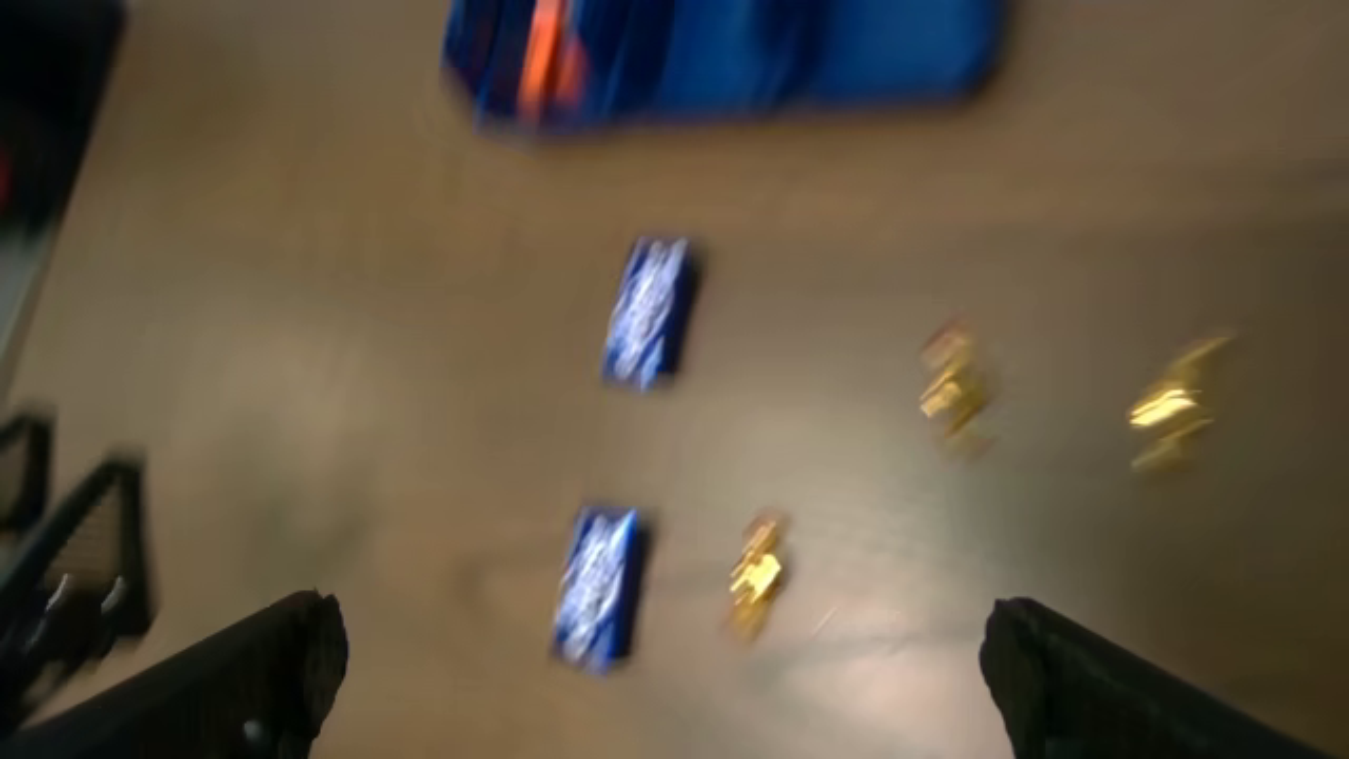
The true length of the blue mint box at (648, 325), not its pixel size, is 0.080 m.
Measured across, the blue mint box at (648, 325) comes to 0.039 m.
